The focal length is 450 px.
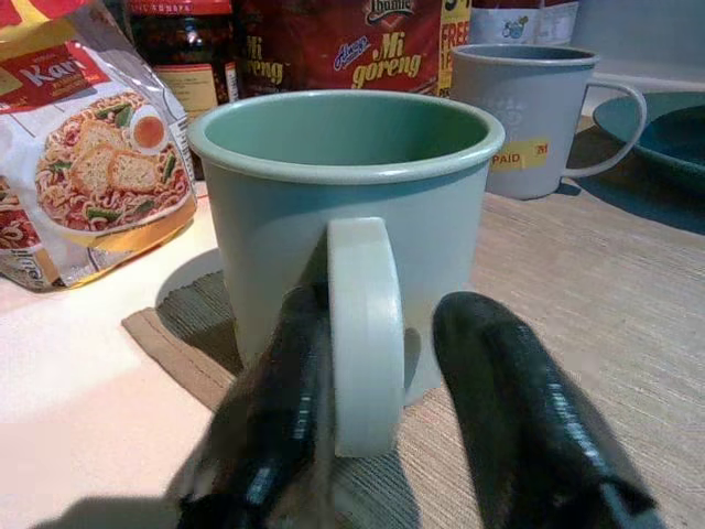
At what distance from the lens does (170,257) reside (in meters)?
0.224

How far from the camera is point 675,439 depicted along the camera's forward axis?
141mm

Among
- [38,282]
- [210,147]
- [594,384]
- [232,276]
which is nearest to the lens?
[210,147]

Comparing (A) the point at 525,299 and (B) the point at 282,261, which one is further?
(A) the point at 525,299

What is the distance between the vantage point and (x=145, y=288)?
0.203 metres

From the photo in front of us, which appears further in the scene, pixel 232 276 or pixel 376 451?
pixel 232 276

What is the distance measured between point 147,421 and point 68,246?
9.7 centimetres

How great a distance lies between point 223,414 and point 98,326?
0.472 feet

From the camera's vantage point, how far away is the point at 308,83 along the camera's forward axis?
28.7 centimetres

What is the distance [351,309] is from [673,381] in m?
0.145

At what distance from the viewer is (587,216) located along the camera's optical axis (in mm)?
262

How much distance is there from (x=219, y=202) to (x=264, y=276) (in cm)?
2.2

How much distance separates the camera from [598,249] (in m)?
0.233

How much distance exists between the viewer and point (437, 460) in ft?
0.435

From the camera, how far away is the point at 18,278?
201 millimetres

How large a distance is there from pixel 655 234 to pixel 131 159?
27.6 centimetres

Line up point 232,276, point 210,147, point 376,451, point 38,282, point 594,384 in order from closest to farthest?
point 376,451 < point 210,147 < point 232,276 < point 594,384 < point 38,282

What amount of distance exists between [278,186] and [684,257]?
8.88 inches

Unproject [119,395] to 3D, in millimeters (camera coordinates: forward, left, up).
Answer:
(153, 80, -44)

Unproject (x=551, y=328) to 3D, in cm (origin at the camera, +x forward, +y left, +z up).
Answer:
(18.2, -8.0, -2.6)

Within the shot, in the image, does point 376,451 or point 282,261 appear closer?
point 376,451

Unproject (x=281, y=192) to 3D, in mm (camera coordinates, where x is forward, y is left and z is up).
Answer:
(101, 16, 16)

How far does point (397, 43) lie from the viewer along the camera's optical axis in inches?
12.26
